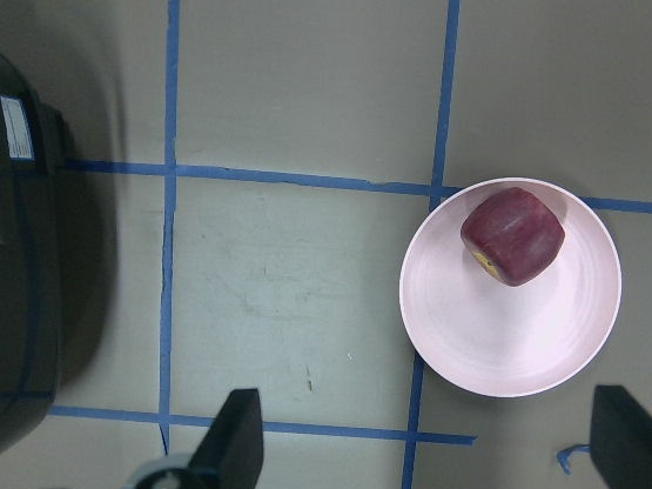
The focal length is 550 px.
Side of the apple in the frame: right.
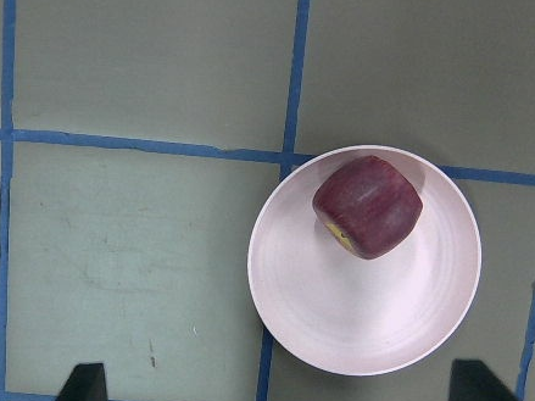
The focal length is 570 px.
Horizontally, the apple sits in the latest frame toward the right.
